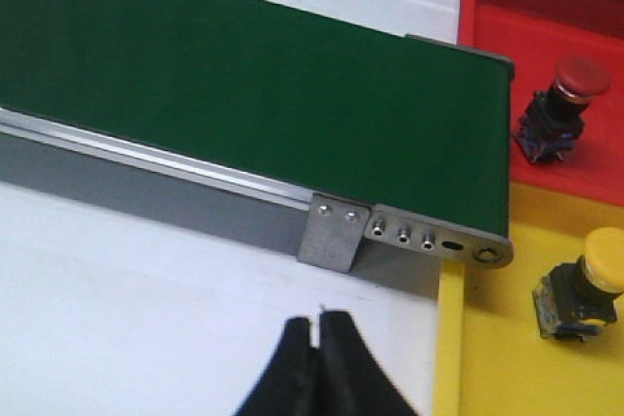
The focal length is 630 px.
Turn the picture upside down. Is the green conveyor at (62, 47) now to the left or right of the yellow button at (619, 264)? Right
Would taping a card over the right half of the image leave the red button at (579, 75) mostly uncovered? No
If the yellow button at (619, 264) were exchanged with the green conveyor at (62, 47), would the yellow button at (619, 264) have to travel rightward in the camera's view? No
